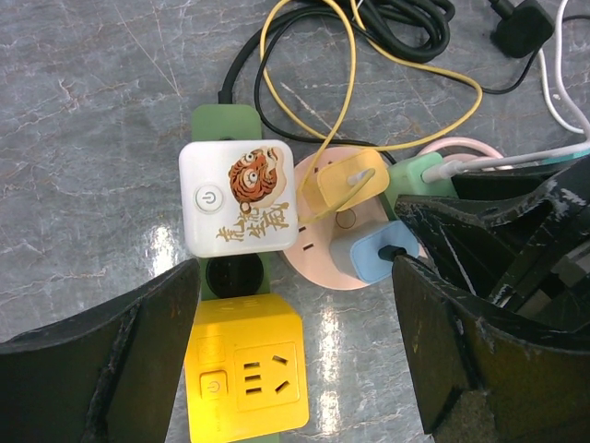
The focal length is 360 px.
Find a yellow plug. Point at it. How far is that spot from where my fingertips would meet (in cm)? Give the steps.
Where the fingertips would meet: pixel (296, 268), depth ≈ 14.9 cm
Yellow plug: pixel (326, 186), depth ≈ 20.8 cm
Forward = object depth − fingertip depth = 20.8 − 14.9 = 5.9 cm
Right of the fingertips ≈ 1.7 cm
Down from the fingertips ≈ -3.9 cm
Straight-line distance = √(forward² + right² + down²) = √(5.9² + 1.7² + (-3.9)²) = 7.3 cm
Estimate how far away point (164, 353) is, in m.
0.110
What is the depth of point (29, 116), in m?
0.239
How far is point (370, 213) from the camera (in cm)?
25.7
